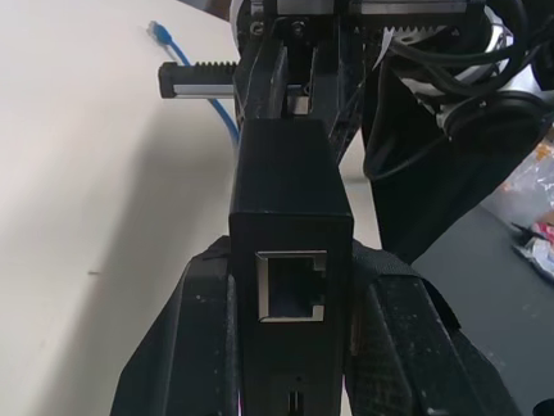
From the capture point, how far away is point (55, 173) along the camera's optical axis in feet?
0.917

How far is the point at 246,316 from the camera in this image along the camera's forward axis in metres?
0.081

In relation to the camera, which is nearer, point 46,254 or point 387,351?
point 387,351

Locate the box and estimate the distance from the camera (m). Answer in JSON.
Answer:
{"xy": [287, 290], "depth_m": 0.080}

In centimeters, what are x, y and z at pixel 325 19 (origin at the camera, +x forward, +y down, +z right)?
(17.3, -6.4, 1.6)

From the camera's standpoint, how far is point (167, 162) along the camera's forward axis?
0.335 m

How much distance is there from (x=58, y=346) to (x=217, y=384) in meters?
0.163

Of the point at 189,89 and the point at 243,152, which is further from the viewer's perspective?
the point at 189,89

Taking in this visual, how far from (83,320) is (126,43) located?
0.329 meters

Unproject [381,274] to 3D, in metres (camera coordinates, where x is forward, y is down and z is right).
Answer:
(0.077, 0.010, 0.016)

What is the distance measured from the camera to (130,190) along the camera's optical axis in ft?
0.967

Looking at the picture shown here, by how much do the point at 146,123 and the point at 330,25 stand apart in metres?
0.219

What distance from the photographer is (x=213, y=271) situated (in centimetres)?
7.7

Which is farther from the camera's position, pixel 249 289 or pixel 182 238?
pixel 182 238

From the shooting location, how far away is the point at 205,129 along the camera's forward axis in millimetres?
392

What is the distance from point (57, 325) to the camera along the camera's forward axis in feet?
0.670

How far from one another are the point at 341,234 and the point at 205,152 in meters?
0.295

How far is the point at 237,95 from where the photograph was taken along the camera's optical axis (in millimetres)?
156
